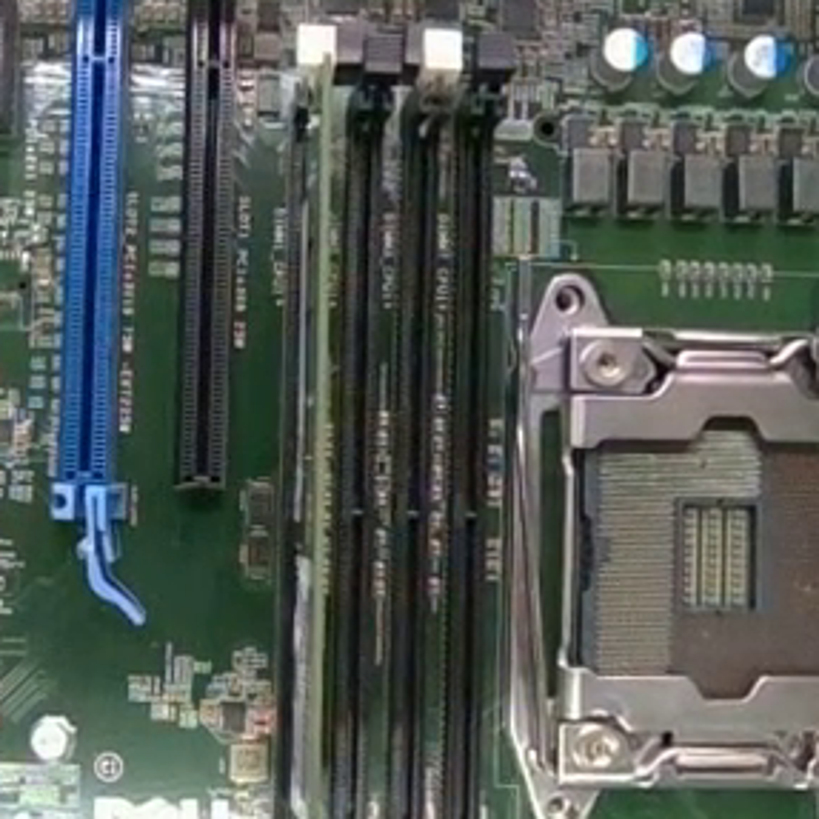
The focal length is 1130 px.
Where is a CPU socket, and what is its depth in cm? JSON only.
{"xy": [723, 623], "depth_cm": 20.6}
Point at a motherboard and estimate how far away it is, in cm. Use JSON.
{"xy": [349, 295], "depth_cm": 20.8}
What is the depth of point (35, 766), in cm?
20.3
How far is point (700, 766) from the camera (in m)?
0.203
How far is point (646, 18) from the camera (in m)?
0.212
